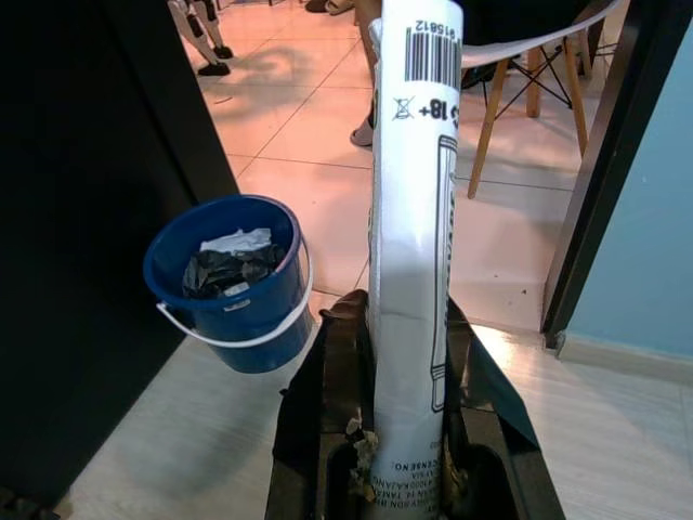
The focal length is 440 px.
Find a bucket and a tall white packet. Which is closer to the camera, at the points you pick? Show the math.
Bucket: pixel (256, 329), depth ≈ 79.1 cm
Tall white packet: pixel (417, 31), depth ≈ 6.4 cm
Comparison: 6.4 < 79.1
Closer: tall white packet
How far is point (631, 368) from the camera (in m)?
0.81
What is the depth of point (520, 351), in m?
0.89
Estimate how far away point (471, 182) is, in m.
1.22
